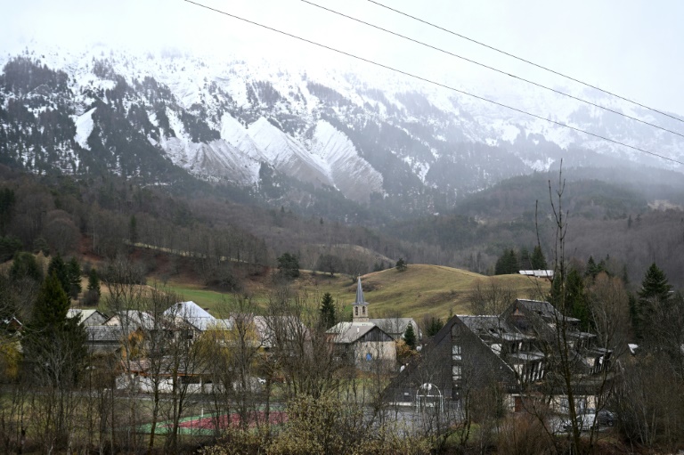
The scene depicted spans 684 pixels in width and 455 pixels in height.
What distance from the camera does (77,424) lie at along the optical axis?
37531 mm

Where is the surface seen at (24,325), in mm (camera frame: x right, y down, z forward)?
(-25774, 7953, 51875)

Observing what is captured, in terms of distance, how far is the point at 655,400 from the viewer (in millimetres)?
39812

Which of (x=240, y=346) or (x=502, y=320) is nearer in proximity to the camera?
(x=240, y=346)

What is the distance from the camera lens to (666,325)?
5453cm

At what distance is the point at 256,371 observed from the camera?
4762 centimetres

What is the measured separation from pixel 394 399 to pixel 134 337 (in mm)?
19396

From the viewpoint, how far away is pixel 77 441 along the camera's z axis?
3559cm

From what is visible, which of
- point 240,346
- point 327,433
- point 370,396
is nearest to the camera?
point 327,433

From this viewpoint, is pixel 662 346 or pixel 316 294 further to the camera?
pixel 316 294

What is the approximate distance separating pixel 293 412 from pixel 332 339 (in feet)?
47.8

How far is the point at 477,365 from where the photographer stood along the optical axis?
4866 cm

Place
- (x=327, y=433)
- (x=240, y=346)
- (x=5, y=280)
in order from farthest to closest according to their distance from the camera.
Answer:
(x=5, y=280), (x=240, y=346), (x=327, y=433)

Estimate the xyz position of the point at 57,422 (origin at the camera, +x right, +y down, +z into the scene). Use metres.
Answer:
(-16.06, 11.01, 36.06)

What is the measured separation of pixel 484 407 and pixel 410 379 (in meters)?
11.5

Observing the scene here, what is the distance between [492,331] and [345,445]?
22401 millimetres

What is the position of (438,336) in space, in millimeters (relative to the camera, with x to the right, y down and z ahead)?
(8000, 8996, 52906)

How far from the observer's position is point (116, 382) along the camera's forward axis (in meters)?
43.5

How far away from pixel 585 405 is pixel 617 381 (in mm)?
22797

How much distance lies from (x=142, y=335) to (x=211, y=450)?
14.6 metres

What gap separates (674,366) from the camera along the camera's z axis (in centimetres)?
4853

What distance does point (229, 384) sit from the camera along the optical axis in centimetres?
3962
